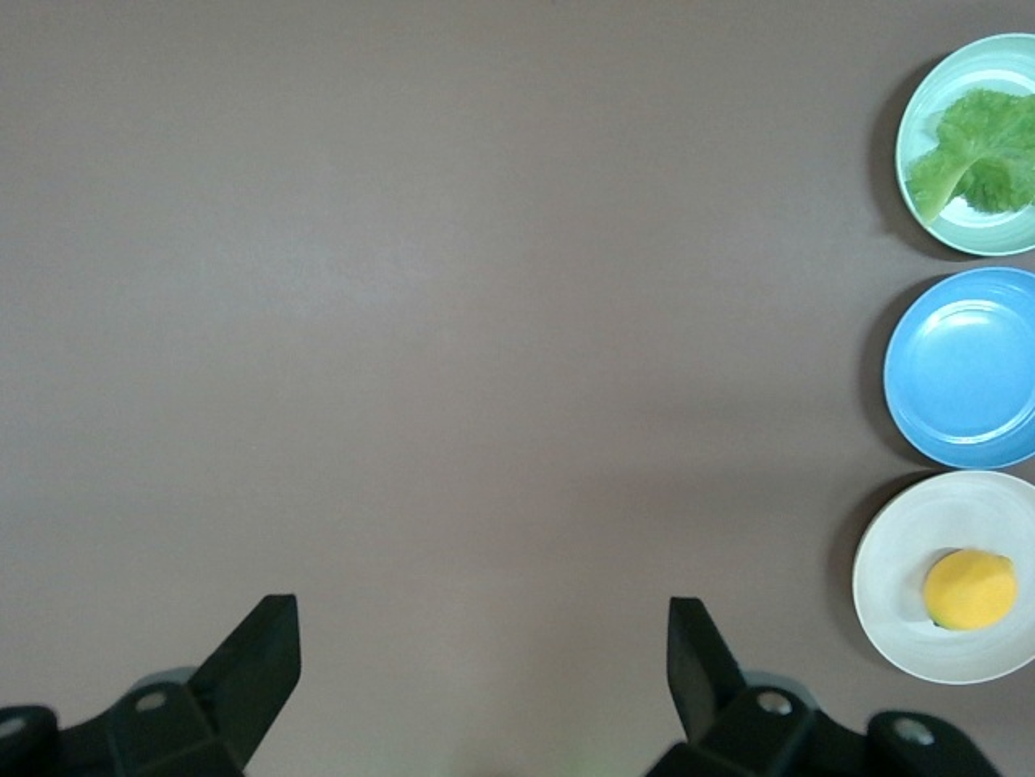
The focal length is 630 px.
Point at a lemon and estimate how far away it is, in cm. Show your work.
Location: (971, 588)
Edges: (970, 549), (970, 630)
Span in pixels = 630 − 549 = 81 px
True span ≈ 7.7 cm
Depth = focal length × true span ÷ span in pixels = 630 × 7.7 ÷ 81 = 59.9 cm
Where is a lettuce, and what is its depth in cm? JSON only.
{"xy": [971, 148], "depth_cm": 58.3}
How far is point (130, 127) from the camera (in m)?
0.610
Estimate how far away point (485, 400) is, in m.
0.636
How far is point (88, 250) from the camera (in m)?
0.624
